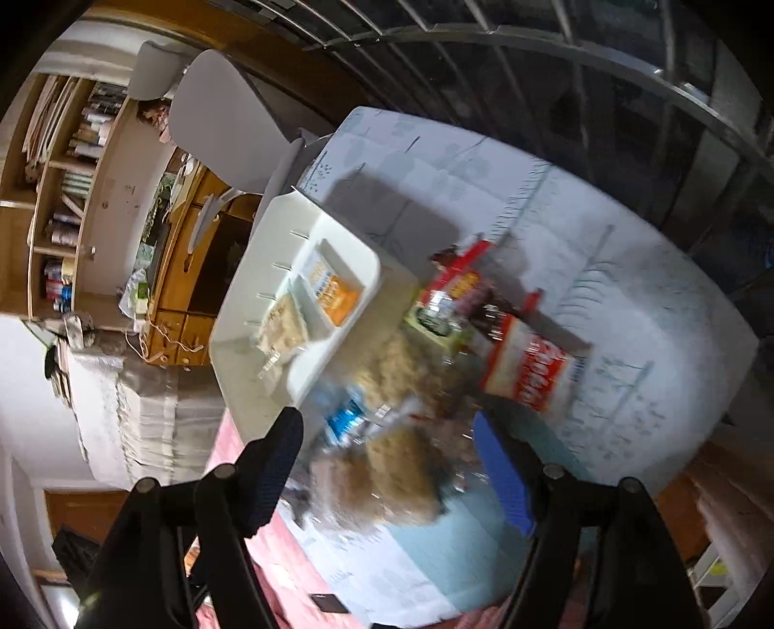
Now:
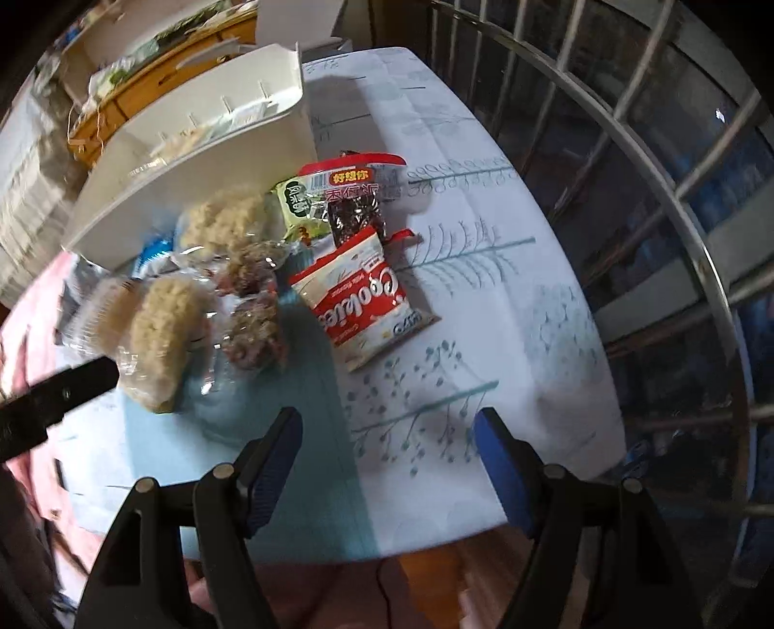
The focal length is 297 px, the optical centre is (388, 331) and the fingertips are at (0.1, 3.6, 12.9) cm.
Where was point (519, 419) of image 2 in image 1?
[677, 376]
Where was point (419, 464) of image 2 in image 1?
[629, 448]
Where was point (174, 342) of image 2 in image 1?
[423, 477]
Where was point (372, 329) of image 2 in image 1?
[558, 387]
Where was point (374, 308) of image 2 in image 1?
[553, 373]
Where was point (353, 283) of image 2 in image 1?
[527, 365]
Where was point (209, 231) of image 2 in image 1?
[385, 387]
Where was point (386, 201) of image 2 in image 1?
[493, 277]
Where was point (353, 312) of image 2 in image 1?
[541, 385]
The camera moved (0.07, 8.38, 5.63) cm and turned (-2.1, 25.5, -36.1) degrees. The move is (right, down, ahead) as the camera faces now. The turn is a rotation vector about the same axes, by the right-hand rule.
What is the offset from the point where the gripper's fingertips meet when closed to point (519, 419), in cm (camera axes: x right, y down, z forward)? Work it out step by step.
Same point in image 1: (677, 376)
Lens distortion: too large to triangulate
Depth ≈ 19.3 cm
Right of the camera ≈ 9.4 cm
Down from the camera ≈ 6.4 cm
Offset = (right, down, depth) - fingertips = (9.4, 6.4, 19.3) - (0.1, 3.6, 12.9) = (9.3, 2.8, 6.4) cm
Would closing now pinch that exact spot? no
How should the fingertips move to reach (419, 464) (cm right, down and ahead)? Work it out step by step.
Same point in image 1: (629, 448)
Lens distortion: too large to triangulate
Depth ≈ 19.0 cm
Right of the camera ≈ 2.1 cm
Down from the camera ≈ 9.2 cm
Offset = (right, down, depth) - fingertips = (2.1, 9.2, 19.0) - (0.1, 3.6, 12.9) = (2.0, 5.6, 6.1) cm
Would closing now pinch that exact spot? no
